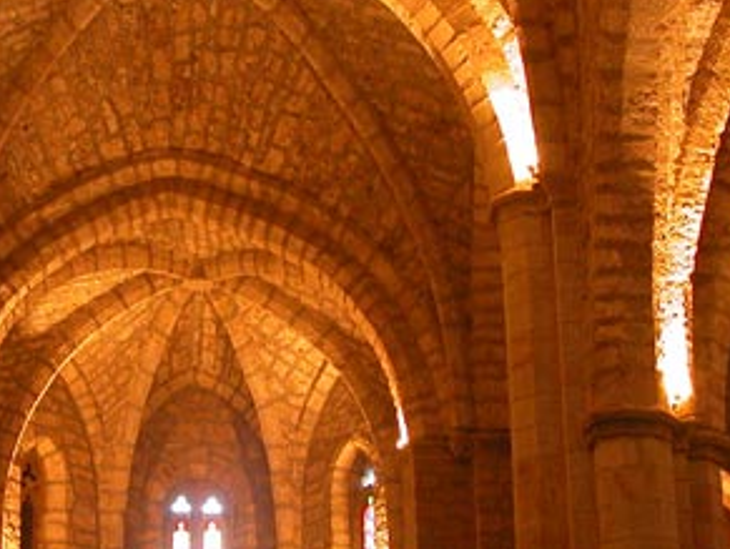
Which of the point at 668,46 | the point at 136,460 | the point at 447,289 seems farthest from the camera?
the point at 136,460

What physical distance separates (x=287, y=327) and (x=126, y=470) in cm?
315

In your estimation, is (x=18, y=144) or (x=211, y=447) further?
(x=211, y=447)

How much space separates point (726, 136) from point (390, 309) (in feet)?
18.1

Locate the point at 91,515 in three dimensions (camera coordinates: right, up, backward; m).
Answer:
(-3.67, -3.25, -24.91)

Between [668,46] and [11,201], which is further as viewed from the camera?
[11,201]

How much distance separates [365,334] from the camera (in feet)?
67.8

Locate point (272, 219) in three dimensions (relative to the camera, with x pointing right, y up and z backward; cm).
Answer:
(-99, 59, -1993)

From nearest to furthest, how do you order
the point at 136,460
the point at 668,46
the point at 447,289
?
the point at 668,46 → the point at 447,289 → the point at 136,460

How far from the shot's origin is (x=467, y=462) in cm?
1882

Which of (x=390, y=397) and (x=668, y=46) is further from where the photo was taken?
(x=390, y=397)

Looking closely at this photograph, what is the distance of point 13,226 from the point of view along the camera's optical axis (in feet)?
63.7

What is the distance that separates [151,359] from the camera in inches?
993

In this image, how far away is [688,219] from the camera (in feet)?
42.0

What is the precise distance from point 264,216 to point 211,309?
5244 millimetres

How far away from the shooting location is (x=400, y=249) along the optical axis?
769 inches

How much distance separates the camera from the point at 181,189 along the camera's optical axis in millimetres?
19999

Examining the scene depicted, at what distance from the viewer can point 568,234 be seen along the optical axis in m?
12.6

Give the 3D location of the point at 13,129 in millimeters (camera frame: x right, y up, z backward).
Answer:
(-3469, 1447, -18353)

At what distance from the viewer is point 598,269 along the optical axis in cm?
1222

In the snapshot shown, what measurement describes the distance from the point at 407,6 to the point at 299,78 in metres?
4.36

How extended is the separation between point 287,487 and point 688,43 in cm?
1360

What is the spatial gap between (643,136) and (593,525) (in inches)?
99.9
